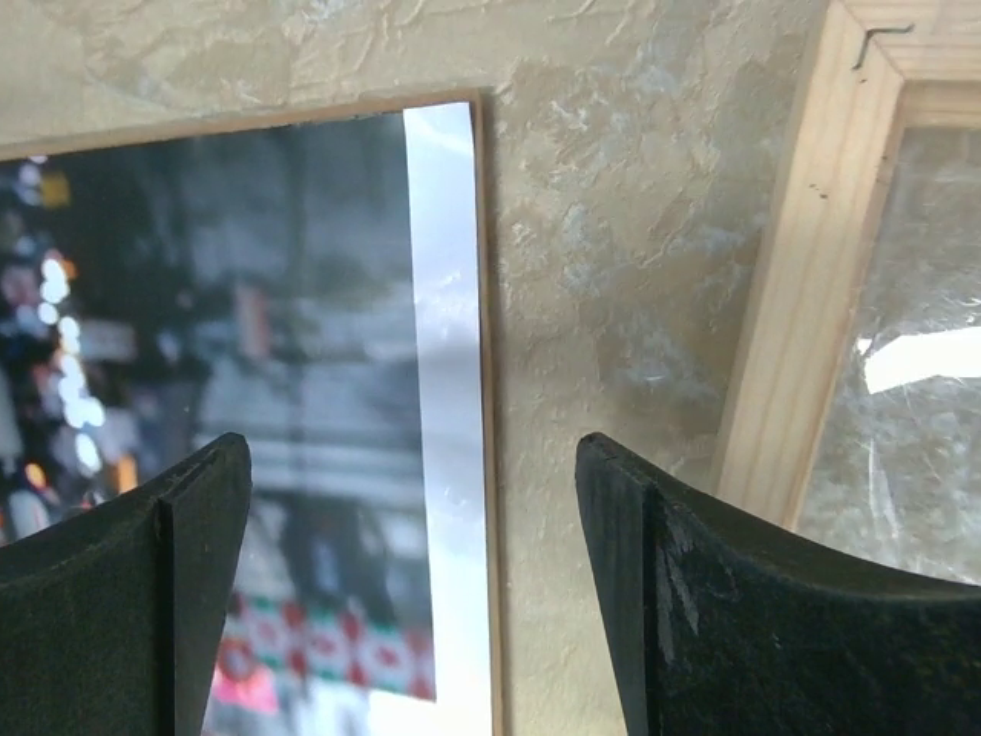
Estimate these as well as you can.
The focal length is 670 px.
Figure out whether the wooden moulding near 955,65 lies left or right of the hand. right
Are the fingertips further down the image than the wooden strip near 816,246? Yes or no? yes
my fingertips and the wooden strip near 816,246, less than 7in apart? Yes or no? yes
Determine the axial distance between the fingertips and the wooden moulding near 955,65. approx. 0.029m
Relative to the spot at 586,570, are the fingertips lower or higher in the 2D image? higher
